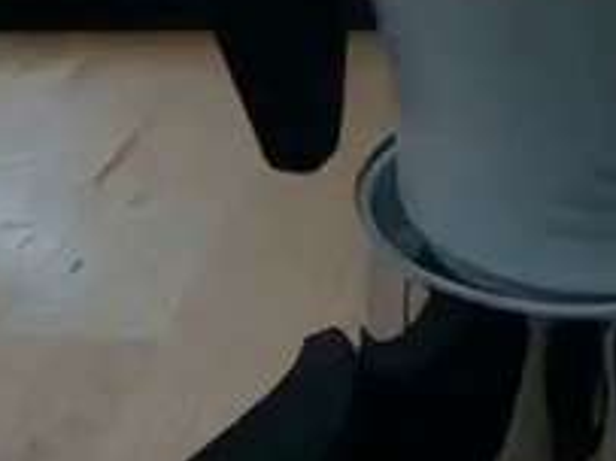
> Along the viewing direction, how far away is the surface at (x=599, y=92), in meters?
Roughly 0.064 meters
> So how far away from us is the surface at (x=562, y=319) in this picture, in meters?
Roughly 0.075 meters
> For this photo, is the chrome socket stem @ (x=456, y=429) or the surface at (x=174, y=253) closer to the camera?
The chrome socket stem @ (x=456, y=429)
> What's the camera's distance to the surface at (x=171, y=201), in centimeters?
Roughly 26.4 centimeters
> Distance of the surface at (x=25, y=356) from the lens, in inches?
Roughly 8.3 inches
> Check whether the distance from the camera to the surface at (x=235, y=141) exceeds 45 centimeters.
No
